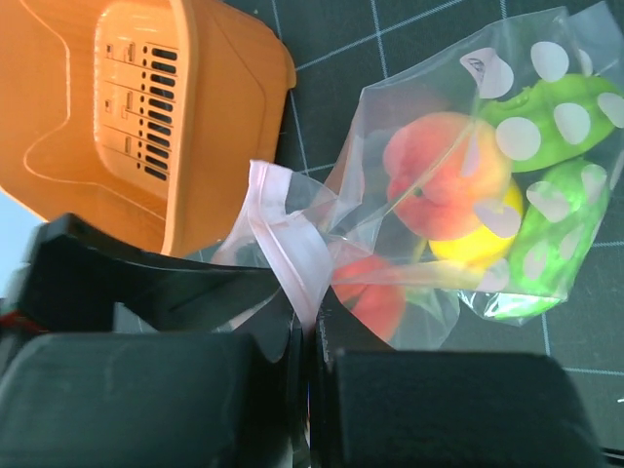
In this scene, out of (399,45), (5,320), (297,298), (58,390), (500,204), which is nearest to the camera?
(58,390)

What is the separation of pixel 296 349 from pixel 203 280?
13.6cm

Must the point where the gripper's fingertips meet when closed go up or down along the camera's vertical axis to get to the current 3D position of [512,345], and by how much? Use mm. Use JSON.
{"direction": "down", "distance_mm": 85}

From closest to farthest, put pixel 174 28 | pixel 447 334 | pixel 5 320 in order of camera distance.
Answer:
pixel 5 320 < pixel 447 334 < pixel 174 28

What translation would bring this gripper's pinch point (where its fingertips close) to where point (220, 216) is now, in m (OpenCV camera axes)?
(-0.086, -0.034, 0.217)

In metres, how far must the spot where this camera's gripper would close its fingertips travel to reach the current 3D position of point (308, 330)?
0.060

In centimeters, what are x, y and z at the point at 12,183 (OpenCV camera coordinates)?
(-38.0, -6.3, 47.6)

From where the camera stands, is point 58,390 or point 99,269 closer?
point 58,390

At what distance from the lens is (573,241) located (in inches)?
11.66

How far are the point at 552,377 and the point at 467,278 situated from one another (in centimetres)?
28.6

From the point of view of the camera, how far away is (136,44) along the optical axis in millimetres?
500

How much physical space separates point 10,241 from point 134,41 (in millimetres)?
435

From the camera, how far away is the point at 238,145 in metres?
0.348

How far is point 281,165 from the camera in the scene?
444 mm

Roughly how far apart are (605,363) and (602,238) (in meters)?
0.105

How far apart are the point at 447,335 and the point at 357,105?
0.799ft

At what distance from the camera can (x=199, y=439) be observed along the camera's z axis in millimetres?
29

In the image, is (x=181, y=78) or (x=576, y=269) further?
(x=576, y=269)

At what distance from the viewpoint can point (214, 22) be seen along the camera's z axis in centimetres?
28.0

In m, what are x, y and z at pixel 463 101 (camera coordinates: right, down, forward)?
(0.128, -0.112, 0.324)

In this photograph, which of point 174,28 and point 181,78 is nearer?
point 181,78

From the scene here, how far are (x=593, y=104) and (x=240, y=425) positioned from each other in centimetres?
34.0

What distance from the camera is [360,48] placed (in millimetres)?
366

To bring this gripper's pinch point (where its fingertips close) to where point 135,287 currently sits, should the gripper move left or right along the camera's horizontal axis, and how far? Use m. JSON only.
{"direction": "left", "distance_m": 0.088}

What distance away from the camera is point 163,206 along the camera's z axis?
1.745 ft

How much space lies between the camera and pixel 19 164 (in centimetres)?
48.9

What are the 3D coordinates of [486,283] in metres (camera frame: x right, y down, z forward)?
(0.137, 0.039, 0.303)
